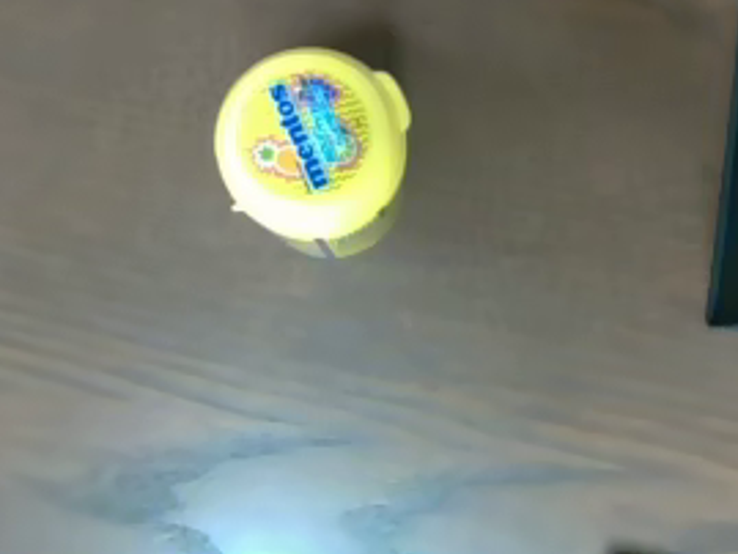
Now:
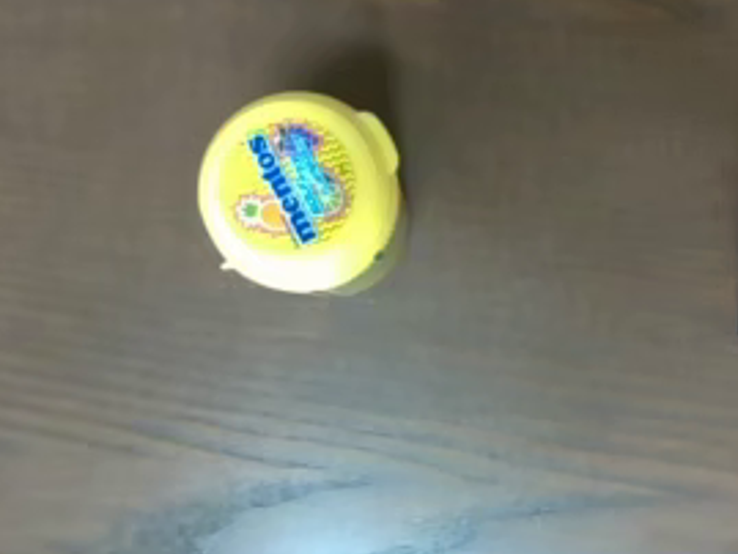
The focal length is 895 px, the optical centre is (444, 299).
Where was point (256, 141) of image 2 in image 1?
[277, 89]
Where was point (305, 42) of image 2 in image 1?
[317, 13]
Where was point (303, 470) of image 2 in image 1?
[283, 425]
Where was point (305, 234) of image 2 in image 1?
[318, 180]
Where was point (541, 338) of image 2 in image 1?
[523, 314]
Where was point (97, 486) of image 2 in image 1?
[78, 427]
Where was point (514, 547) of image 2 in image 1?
[483, 513]
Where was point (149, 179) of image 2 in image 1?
[154, 131]
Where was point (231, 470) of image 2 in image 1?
[213, 420]
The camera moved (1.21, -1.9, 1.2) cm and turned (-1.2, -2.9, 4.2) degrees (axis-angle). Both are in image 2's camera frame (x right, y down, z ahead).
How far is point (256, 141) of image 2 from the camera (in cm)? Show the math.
Match in image 1: (277, 89)
Lens distortion: small
Corrected for the turn = (277, 89) rotated by (1.2, 2.9, -4.2) degrees = (307, 82)
Parallax in y = 82 − 141 = -59 px
Pixels from centre = 82 − 299 = -217 px
Depth = (focal length × move down − pixels from centre × move ahead) ÷ parallax = (895 × (-1.9) − (-217) × 1.2) ÷ (-59) = (-1700.5 − (-260.4)) ÷ (-59) = -1440.1 ÷ (-59) = 24.4 cm
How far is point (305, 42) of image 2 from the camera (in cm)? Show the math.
Match in image 1: (317, 13)
Lens distortion: small
Corrected for the turn = (317, 13) rotated by (1.2, 2.9, -4.2) degrees = (341, 3)
Parallax in y = 3 − 42 = -39 px
Pixels from centre = 3 − 299 = -296 px
Depth = (focal length × move down − pixels from centre × move ahead) ÷ parallax = (895 × (-1.9) − (-296) × 1.2) ÷ (-39) = (-1700.5 − (-355.2)) ÷ (-39) = -1345.3 ÷ (-39) = 34.5 cm
